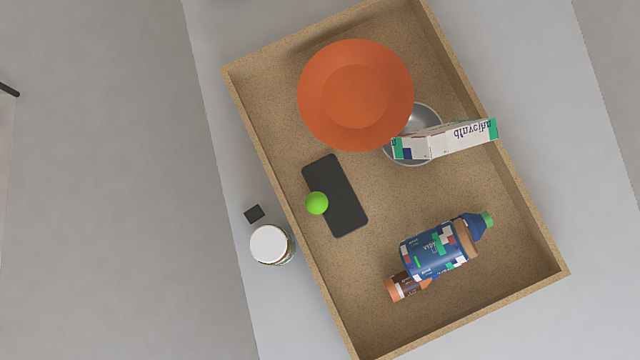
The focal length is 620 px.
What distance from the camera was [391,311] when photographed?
1131 mm

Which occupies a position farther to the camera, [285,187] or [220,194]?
[220,194]

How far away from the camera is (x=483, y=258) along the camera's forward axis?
1.137 metres

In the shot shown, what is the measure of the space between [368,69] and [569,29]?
0.403 m

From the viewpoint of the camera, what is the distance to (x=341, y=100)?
1.142 metres

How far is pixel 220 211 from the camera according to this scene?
6.316 ft

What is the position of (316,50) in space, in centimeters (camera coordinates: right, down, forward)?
(-0.6, -25.4, 121.3)

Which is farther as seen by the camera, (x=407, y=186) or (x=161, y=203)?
(x=161, y=203)

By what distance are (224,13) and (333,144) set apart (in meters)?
0.362

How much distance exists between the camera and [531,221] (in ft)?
3.596

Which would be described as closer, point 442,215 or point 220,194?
point 442,215

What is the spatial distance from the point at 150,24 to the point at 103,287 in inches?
33.65

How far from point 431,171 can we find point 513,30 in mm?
322

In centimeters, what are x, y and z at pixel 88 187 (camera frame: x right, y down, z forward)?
(-73.1, 2.4, 195.8)

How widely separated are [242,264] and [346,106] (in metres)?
0.351

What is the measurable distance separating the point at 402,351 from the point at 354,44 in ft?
1.820

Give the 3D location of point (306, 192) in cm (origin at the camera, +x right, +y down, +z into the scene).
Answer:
(-2.5, 2.4, 117.2)

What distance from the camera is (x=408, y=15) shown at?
3.986 feet

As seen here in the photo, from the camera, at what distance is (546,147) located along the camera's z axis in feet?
3.823

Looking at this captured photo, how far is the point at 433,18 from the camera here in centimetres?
113.6

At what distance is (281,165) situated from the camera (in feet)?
3.879
